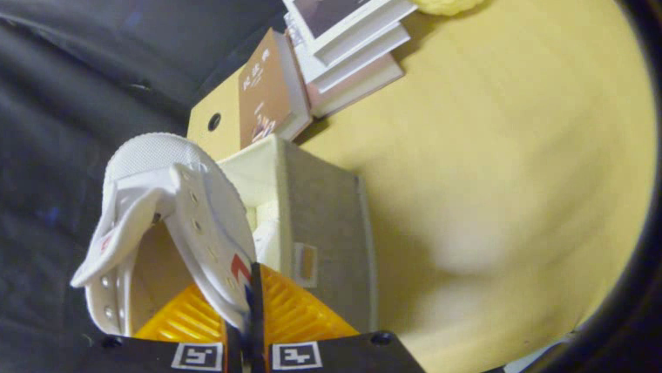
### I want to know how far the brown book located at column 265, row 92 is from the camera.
47.9 cm

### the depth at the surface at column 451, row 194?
31.5 cm

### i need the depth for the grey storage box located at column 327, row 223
27.0 cm

